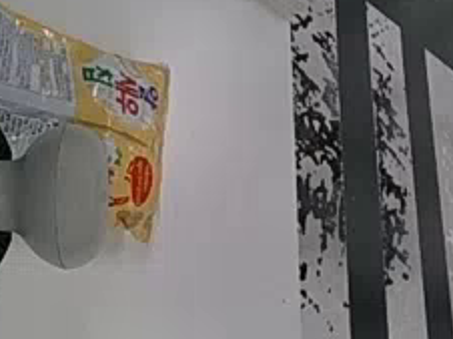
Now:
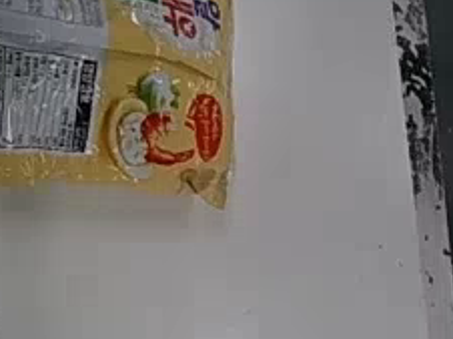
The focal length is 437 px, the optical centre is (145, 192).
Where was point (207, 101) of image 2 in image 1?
[142, 162]
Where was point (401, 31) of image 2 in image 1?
[319, 107]
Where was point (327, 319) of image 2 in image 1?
out of view
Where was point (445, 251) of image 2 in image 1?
[345, 304]
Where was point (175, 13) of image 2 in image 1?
[125, 95]
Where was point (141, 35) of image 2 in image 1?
[98, 110]
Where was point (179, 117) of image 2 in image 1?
[120, 172]
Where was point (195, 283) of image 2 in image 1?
[121, 301]
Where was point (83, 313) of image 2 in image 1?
[31, 316]
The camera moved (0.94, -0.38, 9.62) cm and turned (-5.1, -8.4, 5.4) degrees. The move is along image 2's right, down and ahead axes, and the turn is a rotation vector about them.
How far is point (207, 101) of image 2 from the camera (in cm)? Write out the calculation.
In image 1: (142, 162)
Lens distortion: small
With the camera's turn undone = (142, 162) rotated by (5.1, 8.4, -5.4) degrees = (202, 119)
Parallax in y = 119 - 101 = 18 px
Pixels from centre = 119 - 192 = -73 px
Depth = (focal length × move down - pixels from centre × move ahead) / parallax = (437 × (-0.38) - (-73) × 9.62) / 18 = (-166.06 - (-702.26)) / 18 = 536.2 / 18 = 29.8 cm
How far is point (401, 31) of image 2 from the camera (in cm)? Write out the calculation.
In image 1: (319, 107)
Lens distortion: small
With the camera's turn undone = (319, 107) rotated by (5.1, 8.4, -5.4) degrees = (392, 37)
Parallax in x = 392 - 401 = -9 px, too small to triangulate
Estimated depth ≈ 178.9 cm
